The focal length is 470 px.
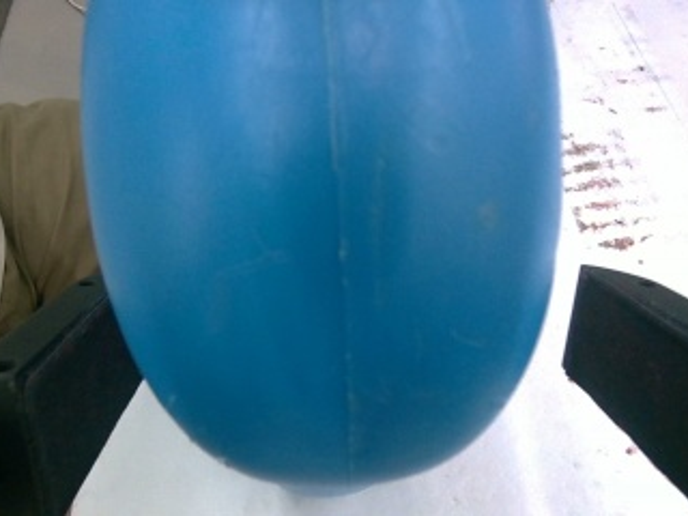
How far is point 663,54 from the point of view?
0.290m

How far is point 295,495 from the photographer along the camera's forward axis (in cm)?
17.5

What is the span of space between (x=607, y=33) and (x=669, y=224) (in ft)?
0.451

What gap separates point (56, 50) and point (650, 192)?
4.254 feet

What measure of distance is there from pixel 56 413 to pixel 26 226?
0.342m

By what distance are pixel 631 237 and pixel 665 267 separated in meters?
0.019

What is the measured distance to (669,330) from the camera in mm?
74

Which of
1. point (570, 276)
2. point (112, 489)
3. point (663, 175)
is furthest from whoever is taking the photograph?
point (663, 175)

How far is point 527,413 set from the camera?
0.631 ft

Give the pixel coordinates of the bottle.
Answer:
(319, 239)

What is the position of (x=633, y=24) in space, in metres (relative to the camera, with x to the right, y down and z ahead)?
(0.179, -0.145, 0.302)

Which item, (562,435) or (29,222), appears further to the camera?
(29,222)

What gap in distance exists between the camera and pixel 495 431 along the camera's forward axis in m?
0.189

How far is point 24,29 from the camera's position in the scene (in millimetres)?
1127

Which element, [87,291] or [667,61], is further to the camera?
[667,61]

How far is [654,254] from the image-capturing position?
0.746ft

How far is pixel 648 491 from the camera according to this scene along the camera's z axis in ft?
0.596

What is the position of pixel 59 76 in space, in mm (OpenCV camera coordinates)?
(-671, -429, 1049)
